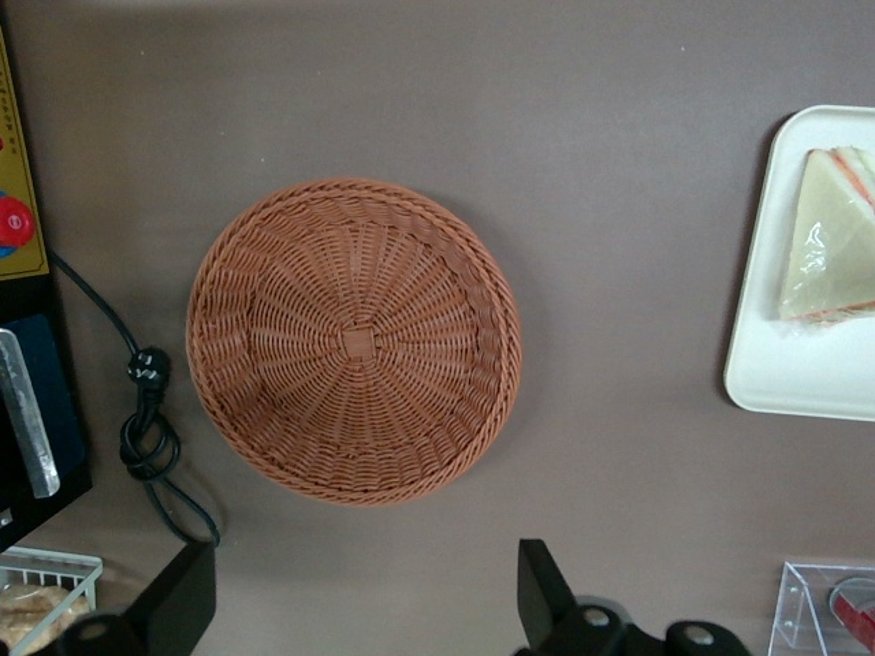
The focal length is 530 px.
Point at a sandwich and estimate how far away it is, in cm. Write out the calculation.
Location: (826, 239)
Endpoints: (827, 149), (827, 321)
Apparent size = 321 − 149 = 172 px
Actual size ≈ 14.8 cm
Distance from the camera = focal length × actual size / apparent size = 530 × 14.8 / 172 = 45.6 cm
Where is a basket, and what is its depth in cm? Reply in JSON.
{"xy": [356, 340], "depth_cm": 49.7}
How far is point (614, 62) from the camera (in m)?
0.440
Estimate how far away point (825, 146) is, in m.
0.442
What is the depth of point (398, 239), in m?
0.471
